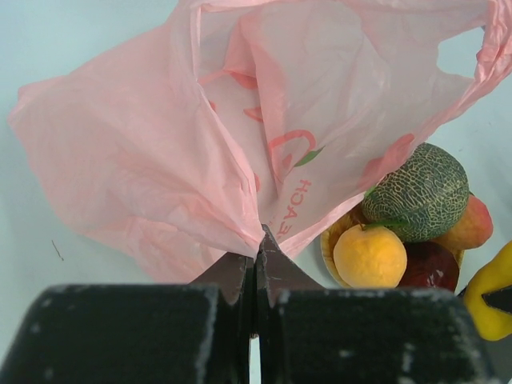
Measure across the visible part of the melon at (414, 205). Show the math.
Real size ≈ 10.1 cm
Edge pixels: (391, 229), (458, 162)
Size in pixels = sqrt((458 - 391)^2 + (229 - 162)^2) = 95 px
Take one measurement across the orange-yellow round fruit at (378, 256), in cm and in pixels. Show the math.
Real size ≈ 7.5 cm
Edge pixels: (334, 256), (406, 256)
Size in pixels = 406 - 334 = 72 px
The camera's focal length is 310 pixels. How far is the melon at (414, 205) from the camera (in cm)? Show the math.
Distance from the camera = focal length * real size / size in pixels = 310 * 10.1 / 95 = 33.0 cm
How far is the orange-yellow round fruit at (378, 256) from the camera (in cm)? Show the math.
Distance from the camera = focal length * real size / size in pixels = 310 * 7.5 / 72 = 32.3 cm
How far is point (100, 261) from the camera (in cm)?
32.8
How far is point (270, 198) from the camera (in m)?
0.401
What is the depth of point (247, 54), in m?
0.429
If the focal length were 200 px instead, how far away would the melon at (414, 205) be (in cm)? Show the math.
Distance from the camera = focal length * real size / size in pixels = 200 * 10.1 / 95 = 21.3 cm
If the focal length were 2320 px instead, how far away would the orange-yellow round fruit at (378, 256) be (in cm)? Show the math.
Distance from the camera = focal length * real size / size in pixels = 2320 * 7.5 / 72 = 241.7 cm
